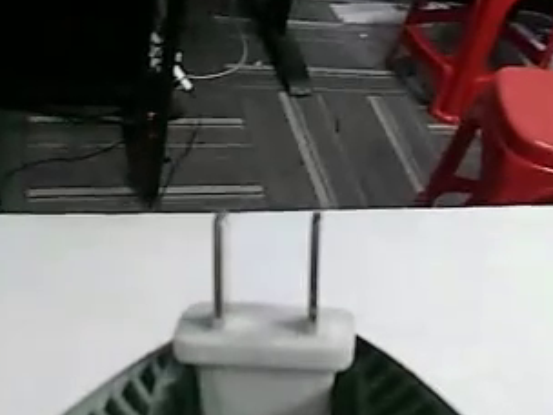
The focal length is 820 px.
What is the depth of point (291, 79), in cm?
210.8
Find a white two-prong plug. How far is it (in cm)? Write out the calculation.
Position in the image: (266, 361)
Edge pixels: (175, 353), (330, 398)
Apparent size = √((330 − 175)² + (398 − 353)²) = 161 px
Actual size ≈ 2.3 cm
Distance from the camera = focal length × actual size / apparent size = 820 × 2.3 / 161 = 11.7 cm
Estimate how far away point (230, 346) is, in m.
0.12
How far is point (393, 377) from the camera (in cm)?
11.1
